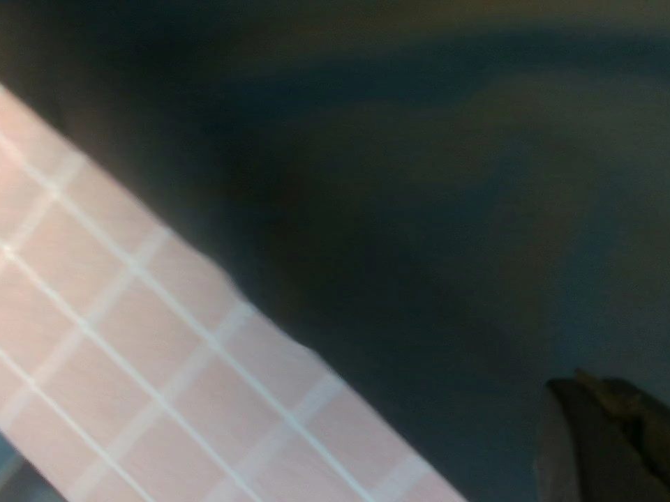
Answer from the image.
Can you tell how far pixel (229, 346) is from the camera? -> 28.3 cm
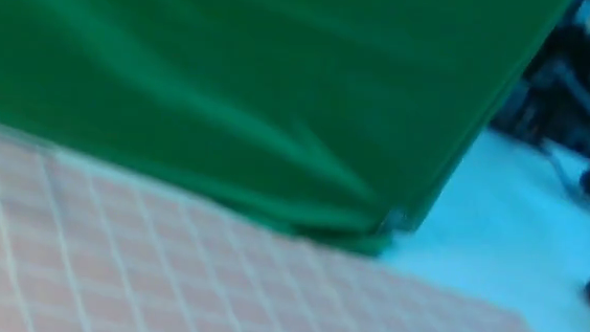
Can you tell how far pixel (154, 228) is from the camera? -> 76.3 cm
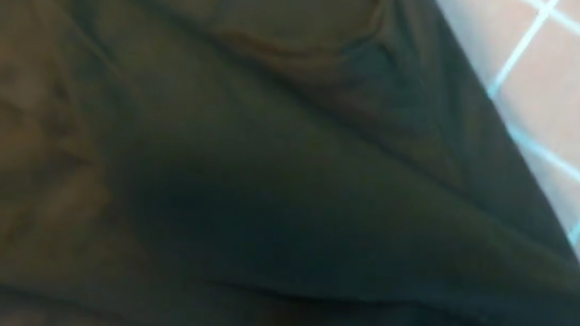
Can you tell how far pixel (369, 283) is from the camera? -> 29.2 cm
